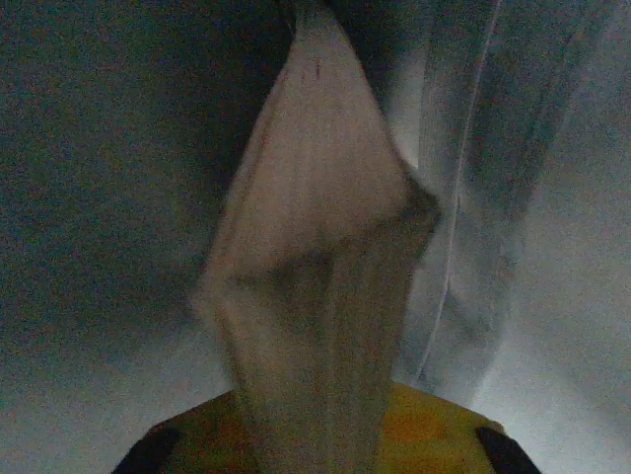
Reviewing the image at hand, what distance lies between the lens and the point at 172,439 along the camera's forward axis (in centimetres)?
6.1

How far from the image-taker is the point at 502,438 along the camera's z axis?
61mm

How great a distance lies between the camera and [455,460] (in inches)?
2.23
